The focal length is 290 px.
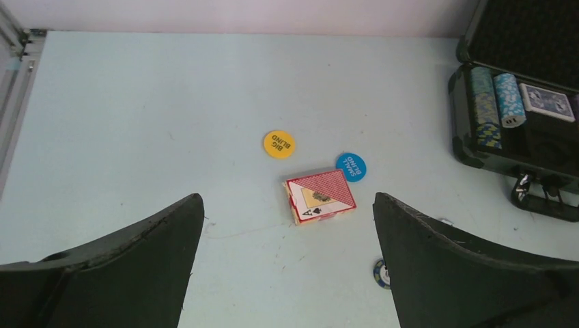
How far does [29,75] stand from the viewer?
473mm

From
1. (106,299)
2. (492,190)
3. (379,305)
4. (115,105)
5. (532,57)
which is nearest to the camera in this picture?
(106,299)

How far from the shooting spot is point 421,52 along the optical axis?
25.40 inches

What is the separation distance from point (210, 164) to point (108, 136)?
15.8 centimetres

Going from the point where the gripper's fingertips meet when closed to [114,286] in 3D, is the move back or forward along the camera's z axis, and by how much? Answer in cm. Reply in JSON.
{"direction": "back", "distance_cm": 7.5}

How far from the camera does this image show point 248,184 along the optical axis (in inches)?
17.16

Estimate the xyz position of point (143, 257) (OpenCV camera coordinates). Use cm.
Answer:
(-4.5, 2.8, 8.9)

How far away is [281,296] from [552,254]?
0.439 meters

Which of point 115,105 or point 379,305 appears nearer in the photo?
point 379,305

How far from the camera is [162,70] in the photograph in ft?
1.673

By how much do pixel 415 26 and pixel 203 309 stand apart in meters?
0.683

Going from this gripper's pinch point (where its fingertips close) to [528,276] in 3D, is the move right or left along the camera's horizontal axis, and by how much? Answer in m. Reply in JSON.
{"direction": "right", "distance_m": 0.045}

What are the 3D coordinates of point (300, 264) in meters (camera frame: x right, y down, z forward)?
(0.012, 0.133, 0.395)

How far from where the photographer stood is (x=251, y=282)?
0.374 meters

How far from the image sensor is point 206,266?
1.230 feet

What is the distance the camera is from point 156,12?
52.6 cm

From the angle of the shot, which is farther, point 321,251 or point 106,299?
point 321,251

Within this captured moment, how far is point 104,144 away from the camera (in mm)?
429

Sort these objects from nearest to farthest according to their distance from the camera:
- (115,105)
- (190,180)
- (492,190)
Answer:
(190,180), (115,105), (492,190)

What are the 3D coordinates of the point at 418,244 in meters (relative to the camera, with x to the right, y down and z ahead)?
(0.043, 0.026, 0.098)

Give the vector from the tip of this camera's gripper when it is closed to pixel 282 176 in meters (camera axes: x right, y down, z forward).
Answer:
(-0.012, 0.000, 0.301)

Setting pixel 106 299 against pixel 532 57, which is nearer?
pixel 106 299

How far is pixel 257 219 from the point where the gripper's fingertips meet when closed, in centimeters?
27.4

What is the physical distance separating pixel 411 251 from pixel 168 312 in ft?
0.298

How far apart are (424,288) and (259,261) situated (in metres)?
0.318

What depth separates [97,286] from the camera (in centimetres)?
6.8

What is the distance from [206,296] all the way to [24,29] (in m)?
0.561
